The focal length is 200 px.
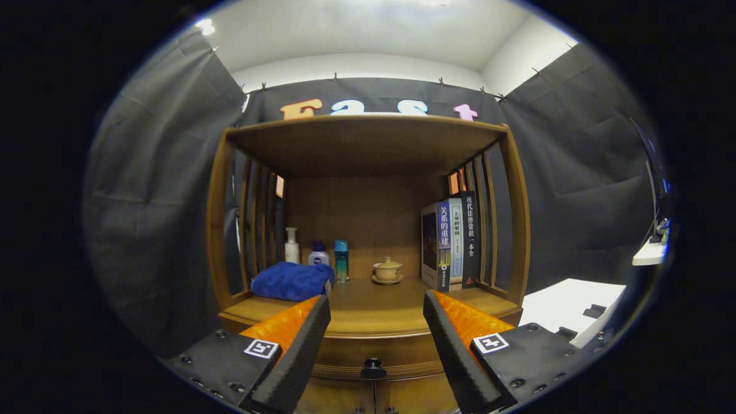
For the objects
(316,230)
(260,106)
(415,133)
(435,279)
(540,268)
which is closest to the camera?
(415,133)

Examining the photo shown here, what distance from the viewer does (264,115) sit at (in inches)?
48.87

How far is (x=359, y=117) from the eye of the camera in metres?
0.34

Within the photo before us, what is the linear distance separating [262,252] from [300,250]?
0.18 metres

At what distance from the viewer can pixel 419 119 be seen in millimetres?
336

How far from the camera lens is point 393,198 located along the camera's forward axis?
2.212 feet

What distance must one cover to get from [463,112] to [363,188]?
1263 millimetres

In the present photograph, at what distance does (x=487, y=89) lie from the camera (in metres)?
1.49

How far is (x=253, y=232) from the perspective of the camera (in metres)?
0.44

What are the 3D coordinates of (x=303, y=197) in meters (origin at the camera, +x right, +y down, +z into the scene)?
(-0.223, -0.039, 0.676)

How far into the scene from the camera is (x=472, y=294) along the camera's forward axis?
1.273 ft

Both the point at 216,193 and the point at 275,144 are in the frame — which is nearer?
the point at 216,193

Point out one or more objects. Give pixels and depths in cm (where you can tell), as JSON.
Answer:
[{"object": "white table", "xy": [568, 303]}, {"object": "lidded tea bowl", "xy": [387, 270], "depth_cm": 54.0}, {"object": "folded blue cloth", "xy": [292, 281], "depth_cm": 41.0}, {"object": "small dark knob", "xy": [373, 369]}]

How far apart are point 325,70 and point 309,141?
1.64m

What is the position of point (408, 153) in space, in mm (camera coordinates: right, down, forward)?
(102, -157, 491)

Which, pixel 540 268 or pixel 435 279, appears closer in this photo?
pixel 435 279

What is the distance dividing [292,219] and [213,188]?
14.85 inches

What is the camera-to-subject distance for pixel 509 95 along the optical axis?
1.37 meters
